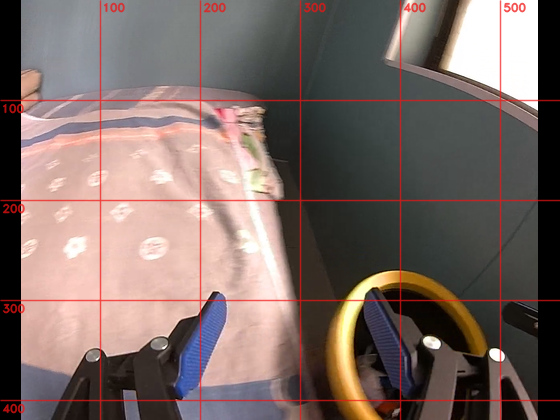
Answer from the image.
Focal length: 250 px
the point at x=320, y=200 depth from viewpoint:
117.4 cm
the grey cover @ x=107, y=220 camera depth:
37.0 cm
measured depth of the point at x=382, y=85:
72.2 cm
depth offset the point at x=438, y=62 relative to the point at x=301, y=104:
-93.8 cm
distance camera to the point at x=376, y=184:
74.5 cm
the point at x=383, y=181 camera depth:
70.9 cm
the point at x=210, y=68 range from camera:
133.1 cm
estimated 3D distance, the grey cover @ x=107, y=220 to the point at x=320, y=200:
95.7 cm
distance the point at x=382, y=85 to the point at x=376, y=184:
36.2 cm
